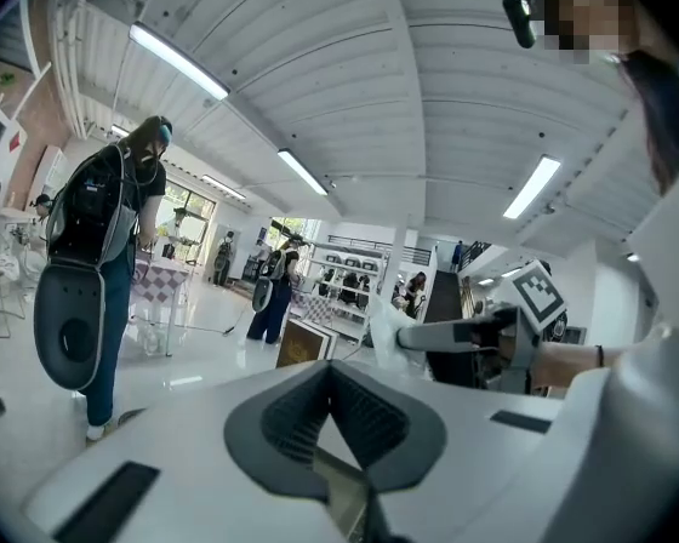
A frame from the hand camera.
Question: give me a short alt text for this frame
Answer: Wide-angle gripper view of a bright white room where people wearing backpacks stand near tables.

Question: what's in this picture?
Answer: A dark two-jawed gripper is in the foreground, with a black-and-white square marker on a device to the right and several people with backpacks in a large white room behind.

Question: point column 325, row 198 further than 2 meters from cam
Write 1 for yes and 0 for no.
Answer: 1

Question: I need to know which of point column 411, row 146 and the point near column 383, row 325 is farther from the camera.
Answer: point column 411, row 146

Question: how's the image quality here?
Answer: Strong fisheye distortion, slightly soft and hazy

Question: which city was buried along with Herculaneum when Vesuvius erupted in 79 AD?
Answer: Pompeii

